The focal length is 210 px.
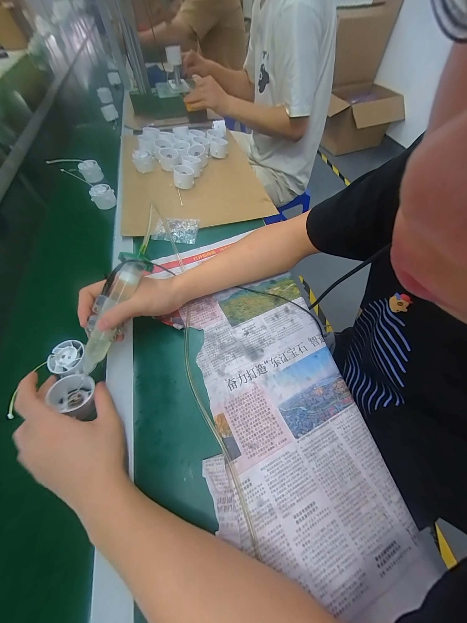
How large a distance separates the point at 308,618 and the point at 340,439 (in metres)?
0.15

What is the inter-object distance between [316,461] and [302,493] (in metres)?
0.04

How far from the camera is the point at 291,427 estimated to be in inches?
11.20

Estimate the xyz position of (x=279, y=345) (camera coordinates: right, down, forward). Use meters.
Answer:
(0.073, 0.055, 0.344)

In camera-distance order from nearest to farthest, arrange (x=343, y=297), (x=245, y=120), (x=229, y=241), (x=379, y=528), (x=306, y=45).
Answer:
(x=379, y=528) → (x=229, y=241) → (x=306, y=45) → (x=245, y=120) → (x=343, y=297)

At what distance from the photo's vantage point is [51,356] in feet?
1.01

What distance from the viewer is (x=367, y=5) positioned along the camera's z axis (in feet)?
5.21

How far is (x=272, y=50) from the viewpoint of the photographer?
642mm

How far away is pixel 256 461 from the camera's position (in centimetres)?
26.4

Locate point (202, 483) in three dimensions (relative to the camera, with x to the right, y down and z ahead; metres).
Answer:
(-0.038, 0.206, 0.257)

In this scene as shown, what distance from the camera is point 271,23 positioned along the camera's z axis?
0.58 m

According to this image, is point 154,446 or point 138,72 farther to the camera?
point 138,72

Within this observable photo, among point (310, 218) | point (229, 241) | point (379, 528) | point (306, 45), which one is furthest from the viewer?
point (306, 45)

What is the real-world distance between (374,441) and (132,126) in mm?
1119

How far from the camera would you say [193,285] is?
13.56 inches

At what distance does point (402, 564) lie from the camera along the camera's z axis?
217 mm

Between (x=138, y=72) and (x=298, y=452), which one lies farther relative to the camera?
(x=138, y=72)

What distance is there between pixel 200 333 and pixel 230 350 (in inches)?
2.27

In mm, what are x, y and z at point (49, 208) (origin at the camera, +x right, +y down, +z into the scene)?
(-1139, -637, 1330)

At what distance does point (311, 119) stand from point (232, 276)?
31.09 inches

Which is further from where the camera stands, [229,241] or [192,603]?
[229,241]

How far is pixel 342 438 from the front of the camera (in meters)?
0.28

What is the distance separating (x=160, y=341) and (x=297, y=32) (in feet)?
2.85
